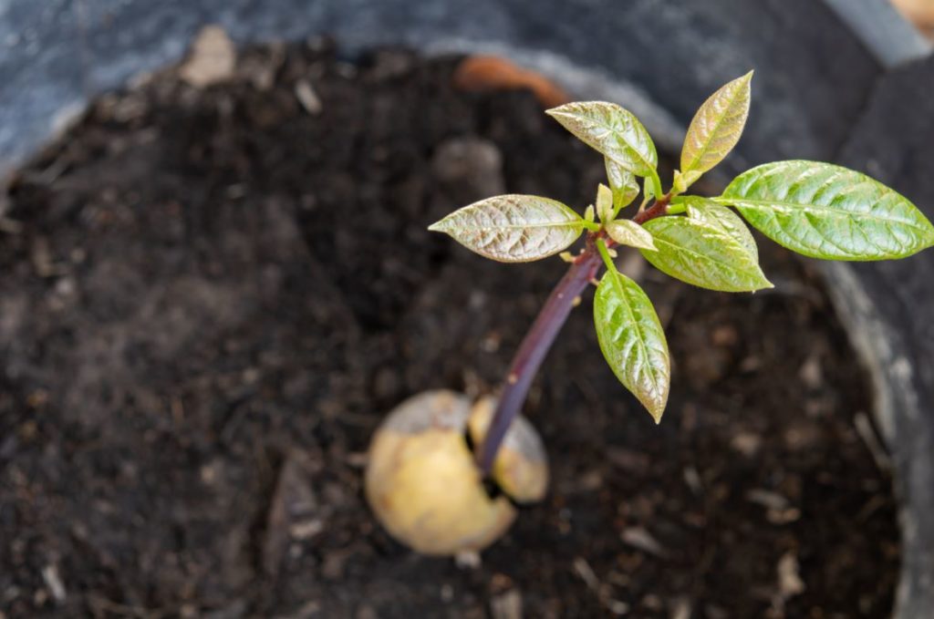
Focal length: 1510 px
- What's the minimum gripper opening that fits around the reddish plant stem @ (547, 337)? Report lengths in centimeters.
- Edge to edge, the reddish plant stem @ (547, 337) spans 0.5 cm.
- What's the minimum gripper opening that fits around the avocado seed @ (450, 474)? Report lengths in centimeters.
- The width across the avocado seed @ (450, 474) works out to 3.9 cm.
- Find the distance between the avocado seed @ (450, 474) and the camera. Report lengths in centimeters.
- The distance between the lens and the avocado seed @ (450, 474) is 35.9 cm.
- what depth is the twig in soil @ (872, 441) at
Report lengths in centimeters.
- The twig in soil @ (872, 441) sits 41.6 cm from the camera.
